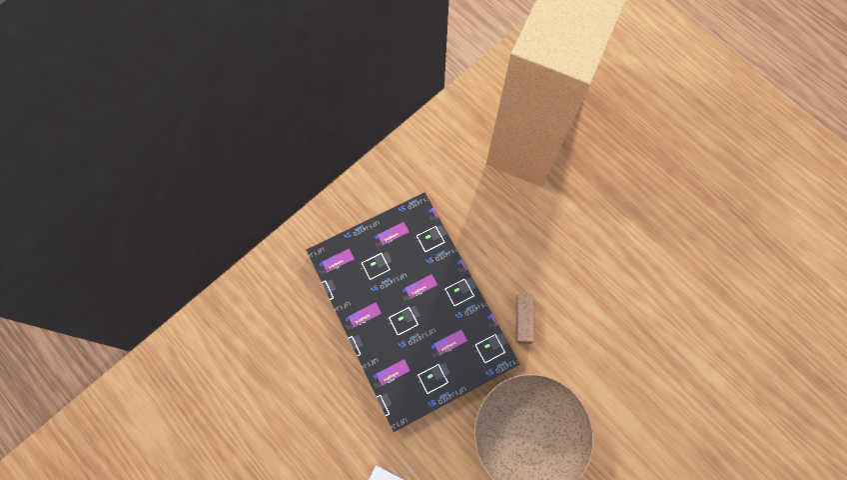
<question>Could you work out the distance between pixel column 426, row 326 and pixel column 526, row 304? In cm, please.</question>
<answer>12.0 centimetres</answer>
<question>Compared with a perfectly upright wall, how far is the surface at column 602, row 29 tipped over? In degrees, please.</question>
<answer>90 degrees</answer>
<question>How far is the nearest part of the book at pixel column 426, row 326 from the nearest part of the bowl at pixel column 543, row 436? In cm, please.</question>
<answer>1.6 centimetres</answer>
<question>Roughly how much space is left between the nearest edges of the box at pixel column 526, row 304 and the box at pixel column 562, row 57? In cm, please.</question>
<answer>14.4 centimetres</answer>
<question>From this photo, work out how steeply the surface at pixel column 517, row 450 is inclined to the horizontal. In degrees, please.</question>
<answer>0 degrees</answer>
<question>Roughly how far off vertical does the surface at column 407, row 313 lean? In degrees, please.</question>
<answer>90 degrees</answer>
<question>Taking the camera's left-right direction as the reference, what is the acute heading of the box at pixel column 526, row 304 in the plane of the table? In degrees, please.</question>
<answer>87 degrees</answer>
